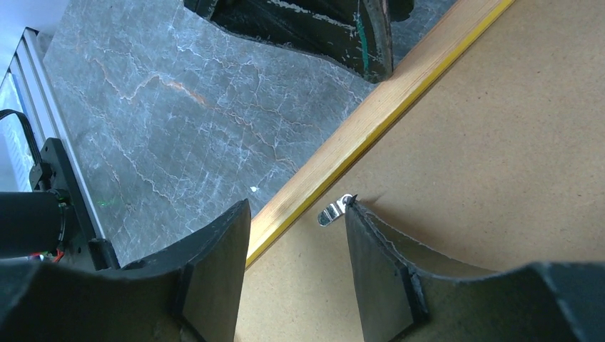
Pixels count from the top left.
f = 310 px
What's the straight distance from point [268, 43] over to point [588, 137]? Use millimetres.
It's about 122 mm.
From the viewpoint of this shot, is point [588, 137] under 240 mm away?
Yes
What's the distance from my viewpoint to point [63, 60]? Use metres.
About 0.368 m.
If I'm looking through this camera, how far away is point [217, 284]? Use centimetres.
Its depth is about 8.9 cm.
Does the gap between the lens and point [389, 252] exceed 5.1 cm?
Yes
